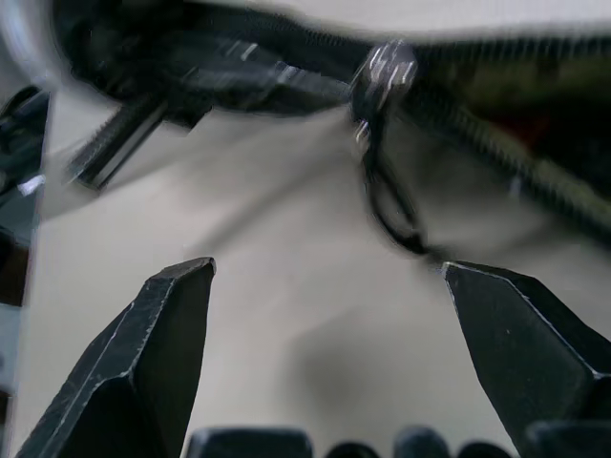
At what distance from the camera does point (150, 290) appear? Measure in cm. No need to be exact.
7 cm.
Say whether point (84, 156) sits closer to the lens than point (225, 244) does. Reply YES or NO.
YES.
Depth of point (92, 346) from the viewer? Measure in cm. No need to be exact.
6 cm.
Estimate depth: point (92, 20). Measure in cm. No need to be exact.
11 cm.
